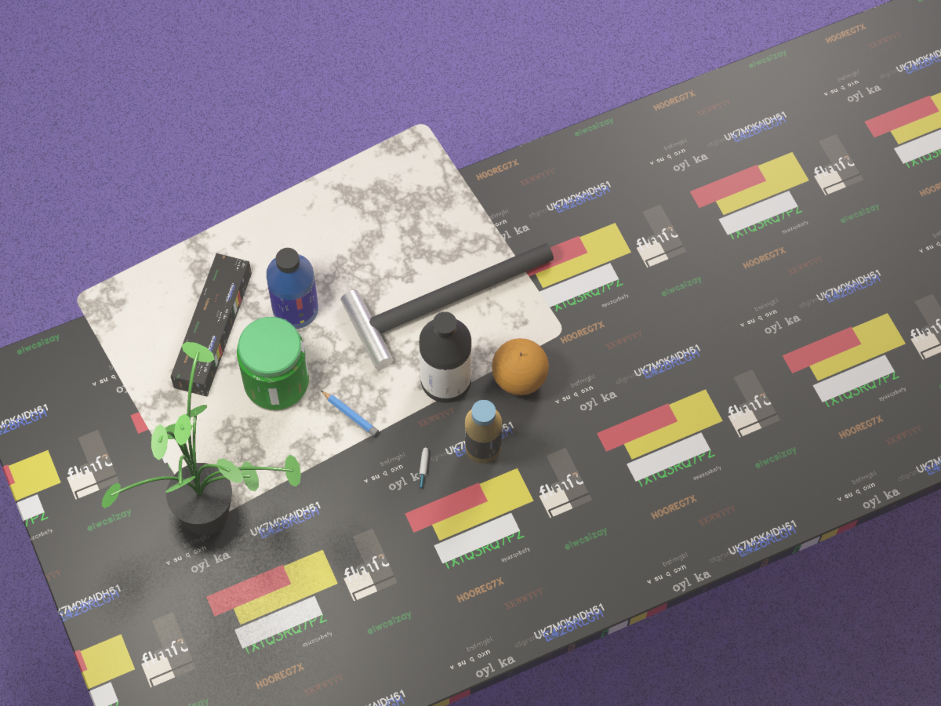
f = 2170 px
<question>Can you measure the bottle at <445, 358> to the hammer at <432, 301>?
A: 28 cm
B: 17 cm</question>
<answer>B</answer>
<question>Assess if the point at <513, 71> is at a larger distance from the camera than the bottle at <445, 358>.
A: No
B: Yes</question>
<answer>B</answer>
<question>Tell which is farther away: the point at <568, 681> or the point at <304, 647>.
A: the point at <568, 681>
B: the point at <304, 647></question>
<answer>A</answer>
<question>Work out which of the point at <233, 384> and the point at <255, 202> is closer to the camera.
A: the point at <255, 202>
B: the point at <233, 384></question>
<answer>B</answer>
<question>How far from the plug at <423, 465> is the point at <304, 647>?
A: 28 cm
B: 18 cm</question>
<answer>A</answer>
